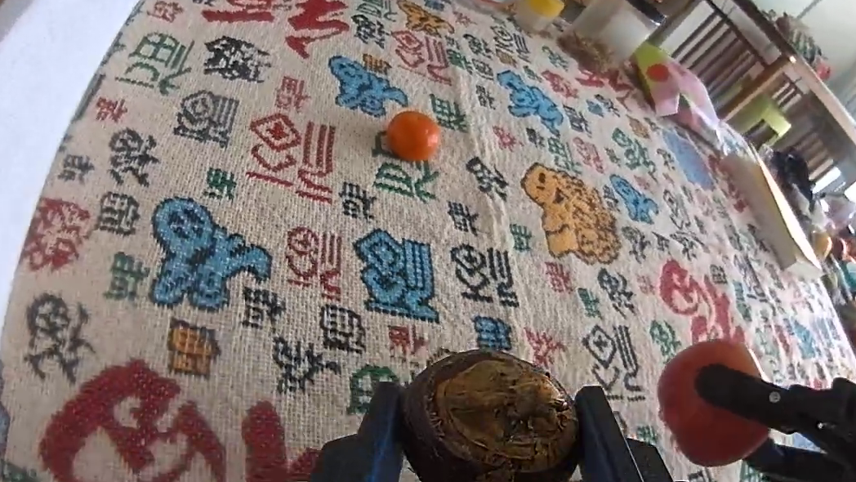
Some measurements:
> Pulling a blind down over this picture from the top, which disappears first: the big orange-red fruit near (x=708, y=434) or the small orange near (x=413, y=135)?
the small orange
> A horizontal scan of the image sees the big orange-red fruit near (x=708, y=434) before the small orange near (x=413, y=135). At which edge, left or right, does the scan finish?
left
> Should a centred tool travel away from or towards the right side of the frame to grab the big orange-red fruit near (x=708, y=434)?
towards
